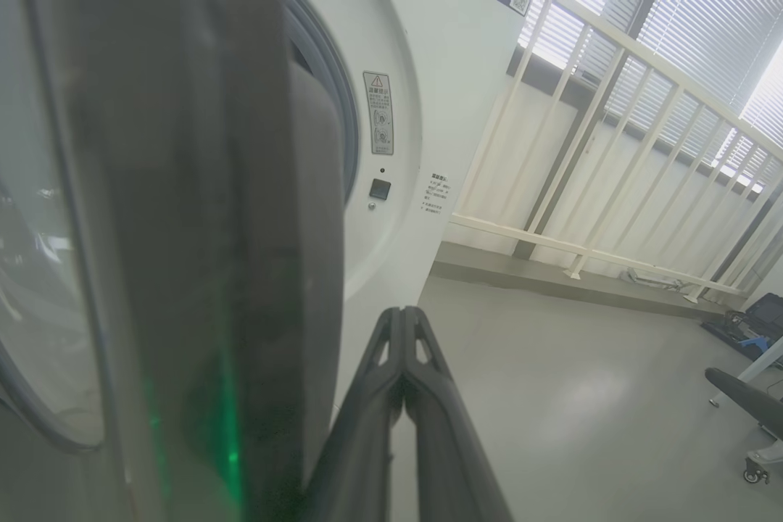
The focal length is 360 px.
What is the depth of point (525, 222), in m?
1.701
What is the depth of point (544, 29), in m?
1.315
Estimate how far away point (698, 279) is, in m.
2.331
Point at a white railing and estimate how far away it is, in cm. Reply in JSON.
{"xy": [706, 230], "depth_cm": 217.8}
